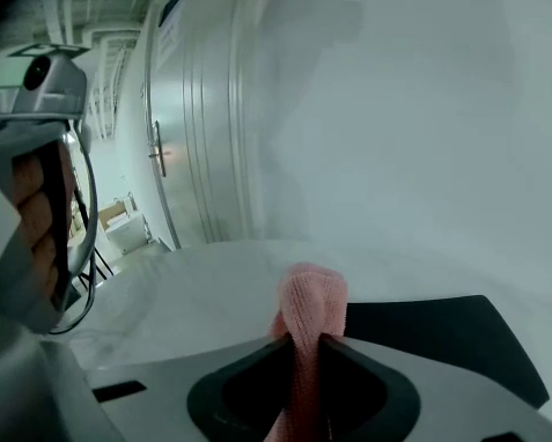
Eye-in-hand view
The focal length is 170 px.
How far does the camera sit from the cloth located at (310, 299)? Estimated at 4 in.
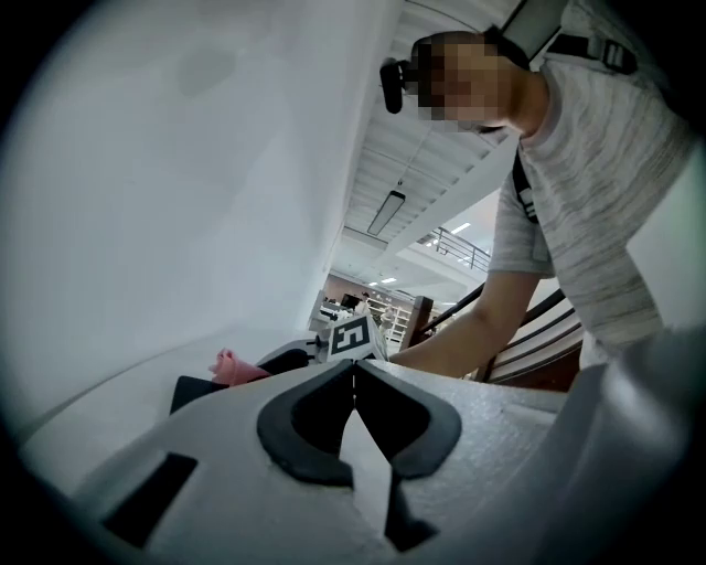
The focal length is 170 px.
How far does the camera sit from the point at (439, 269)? Estimated at 168 in.
